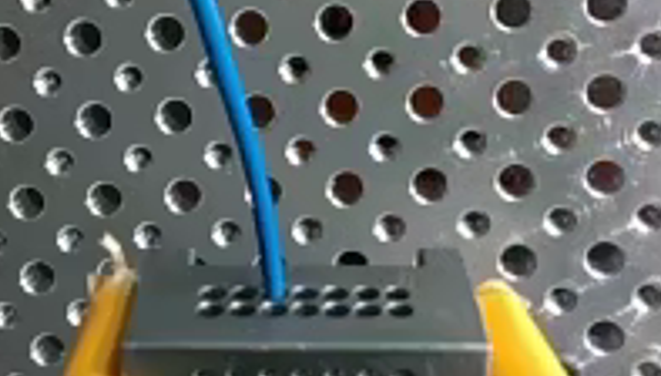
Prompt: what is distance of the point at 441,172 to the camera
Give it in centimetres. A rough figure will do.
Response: 24 centimetres.

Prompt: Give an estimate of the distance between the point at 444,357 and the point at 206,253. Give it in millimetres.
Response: 146 millimetres.

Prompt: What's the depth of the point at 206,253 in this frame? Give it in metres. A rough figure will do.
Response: 0.25 metres.

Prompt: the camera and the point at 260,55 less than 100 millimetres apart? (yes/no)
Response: No.

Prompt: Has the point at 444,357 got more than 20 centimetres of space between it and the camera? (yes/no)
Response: No.

